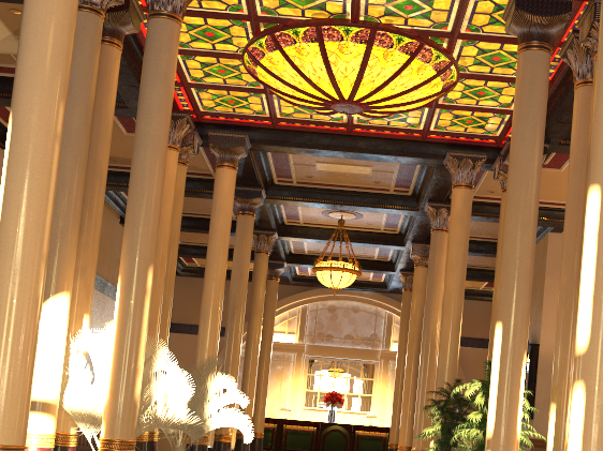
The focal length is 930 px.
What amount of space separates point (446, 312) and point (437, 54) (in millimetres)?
4615

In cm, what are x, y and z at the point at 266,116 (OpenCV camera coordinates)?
(-58, -175, 1569)

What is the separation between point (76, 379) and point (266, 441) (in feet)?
60.9

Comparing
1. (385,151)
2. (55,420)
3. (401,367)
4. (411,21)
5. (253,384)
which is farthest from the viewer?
(401,367)

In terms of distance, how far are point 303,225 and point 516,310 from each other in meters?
14.2

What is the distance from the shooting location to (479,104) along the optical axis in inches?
559

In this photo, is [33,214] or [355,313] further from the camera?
[355,313]

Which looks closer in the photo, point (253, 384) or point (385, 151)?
point (385, 151)

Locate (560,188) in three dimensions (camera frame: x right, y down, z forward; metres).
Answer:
(5.02, -0.72, 18.15)

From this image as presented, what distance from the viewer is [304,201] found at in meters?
19.9

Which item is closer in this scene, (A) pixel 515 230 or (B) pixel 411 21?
(A) pixel 515 230

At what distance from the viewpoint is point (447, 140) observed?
1589 centimetres

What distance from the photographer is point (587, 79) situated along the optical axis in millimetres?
10828

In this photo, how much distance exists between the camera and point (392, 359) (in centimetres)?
3096

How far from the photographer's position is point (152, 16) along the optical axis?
1029 centimetres

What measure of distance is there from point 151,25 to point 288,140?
6.12 meters

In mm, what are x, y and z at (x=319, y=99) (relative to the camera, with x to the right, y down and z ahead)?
(228, -1678, 12992)

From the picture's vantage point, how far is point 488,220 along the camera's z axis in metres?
19.9

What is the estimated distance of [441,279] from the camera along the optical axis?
735 inches

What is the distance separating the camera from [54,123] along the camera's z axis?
652 cm

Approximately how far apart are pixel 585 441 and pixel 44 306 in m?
5.89

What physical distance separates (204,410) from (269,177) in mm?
6132

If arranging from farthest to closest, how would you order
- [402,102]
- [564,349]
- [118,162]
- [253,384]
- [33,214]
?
[253,384]
[118,162]
[402,102]
[564,349]
[33,214]
